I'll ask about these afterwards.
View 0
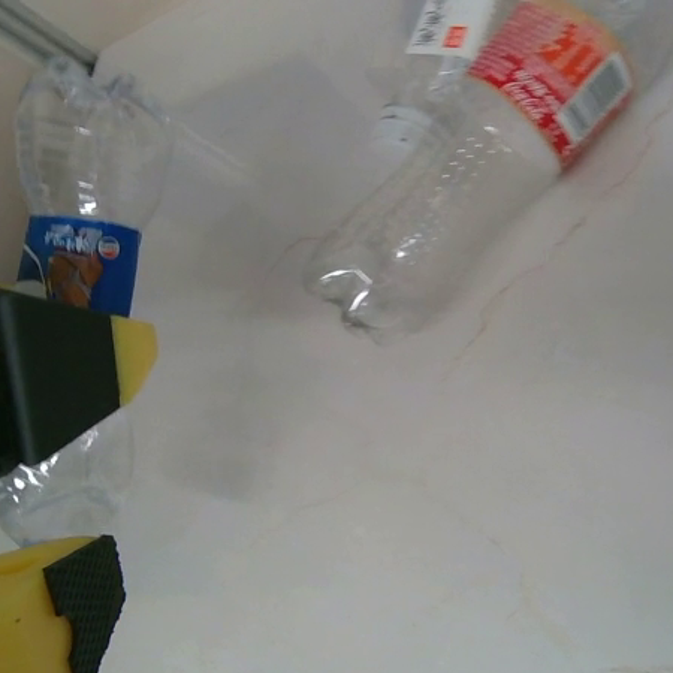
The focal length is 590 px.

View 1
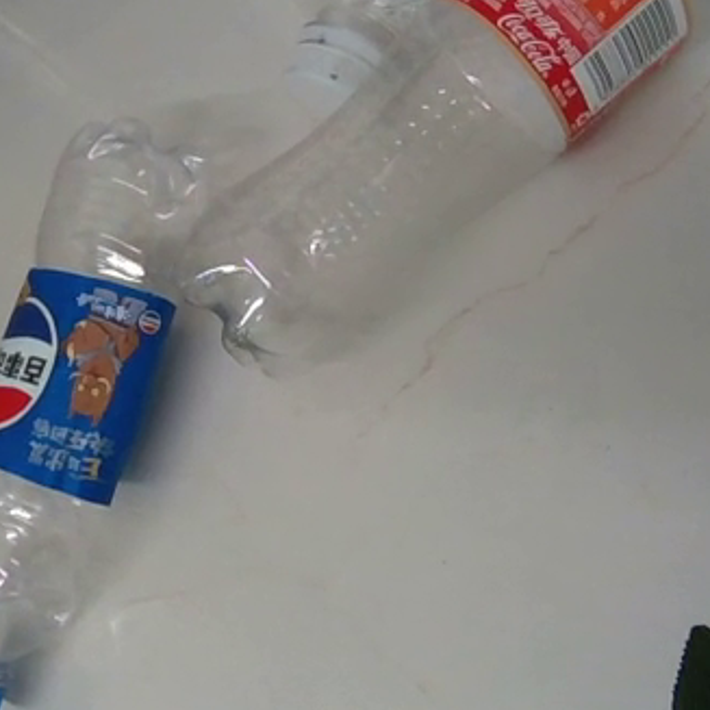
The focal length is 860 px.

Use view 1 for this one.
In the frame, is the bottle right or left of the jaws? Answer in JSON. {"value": "left"}
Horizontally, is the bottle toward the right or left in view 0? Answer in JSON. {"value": "right"}
